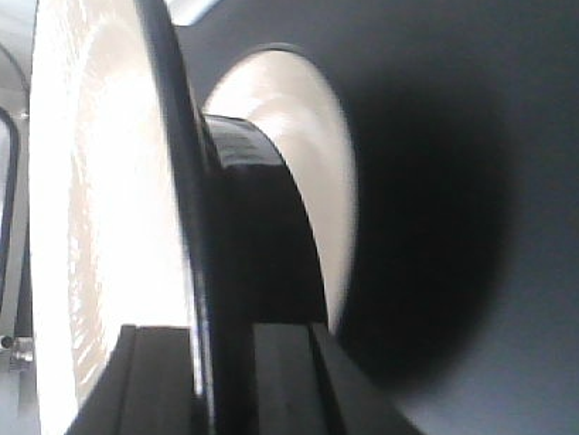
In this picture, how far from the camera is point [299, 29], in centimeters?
50.1 cm
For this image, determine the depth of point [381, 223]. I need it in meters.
0.394 m
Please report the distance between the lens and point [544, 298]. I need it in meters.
0.301 m
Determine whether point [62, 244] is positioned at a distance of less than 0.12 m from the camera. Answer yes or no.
no
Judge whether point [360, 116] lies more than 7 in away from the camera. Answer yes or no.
yes
